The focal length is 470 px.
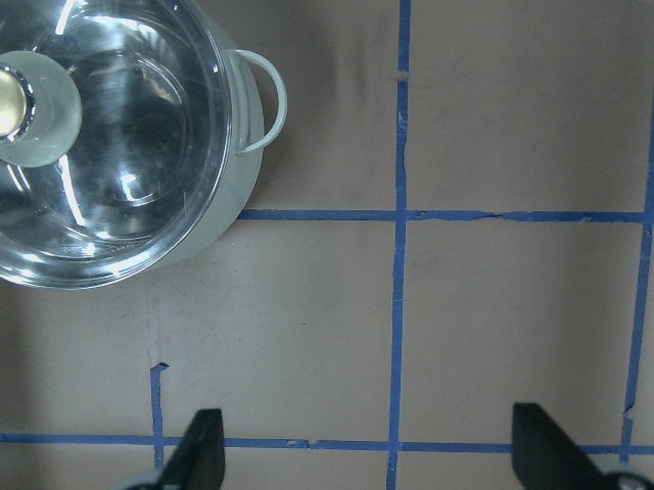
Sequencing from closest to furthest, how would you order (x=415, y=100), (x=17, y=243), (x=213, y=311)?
(x=17, y=243) < (x=415, y=100) < (x=213, y=311)

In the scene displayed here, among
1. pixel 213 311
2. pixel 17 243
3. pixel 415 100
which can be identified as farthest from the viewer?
pixel 213 311

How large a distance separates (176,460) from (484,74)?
42.1 centimetres

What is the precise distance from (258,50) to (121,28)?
11.7 centimetres

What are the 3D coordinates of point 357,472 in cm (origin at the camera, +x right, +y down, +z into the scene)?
(2.5, 24.0, 49.2)

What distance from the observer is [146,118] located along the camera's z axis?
1.338 ft

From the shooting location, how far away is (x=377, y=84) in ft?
1.44

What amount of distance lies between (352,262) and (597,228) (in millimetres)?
237

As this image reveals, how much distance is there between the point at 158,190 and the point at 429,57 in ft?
0.89

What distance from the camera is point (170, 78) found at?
40.4cm

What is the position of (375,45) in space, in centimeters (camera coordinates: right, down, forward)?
(3.9, -18.1, 43.4)

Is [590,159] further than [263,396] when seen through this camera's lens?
No

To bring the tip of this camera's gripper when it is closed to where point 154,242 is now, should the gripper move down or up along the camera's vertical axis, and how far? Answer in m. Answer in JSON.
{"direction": "up", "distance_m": 0.060}

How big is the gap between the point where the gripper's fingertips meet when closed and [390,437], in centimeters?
35.8

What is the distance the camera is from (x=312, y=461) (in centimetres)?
49.1

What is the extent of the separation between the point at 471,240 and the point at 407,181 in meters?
0.09

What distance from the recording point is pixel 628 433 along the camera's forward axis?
47.8 centimetres

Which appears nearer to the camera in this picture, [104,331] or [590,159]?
[590,159]

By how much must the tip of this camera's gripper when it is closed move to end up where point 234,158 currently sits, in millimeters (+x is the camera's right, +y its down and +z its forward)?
(-81, -119, 175)

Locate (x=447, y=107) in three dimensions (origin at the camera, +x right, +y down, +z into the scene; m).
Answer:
(0.106, -0.125, 0.440)

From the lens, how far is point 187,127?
406 millimetres

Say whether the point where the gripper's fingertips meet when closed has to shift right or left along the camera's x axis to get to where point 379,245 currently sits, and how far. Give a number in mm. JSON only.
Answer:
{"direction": "right", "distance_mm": 34}

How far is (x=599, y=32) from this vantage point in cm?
42.7

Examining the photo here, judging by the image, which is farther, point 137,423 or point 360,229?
point 137,423

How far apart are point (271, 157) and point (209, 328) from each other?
18.1 cm

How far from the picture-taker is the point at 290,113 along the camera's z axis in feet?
1.46

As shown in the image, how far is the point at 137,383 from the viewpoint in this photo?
0.48 metres
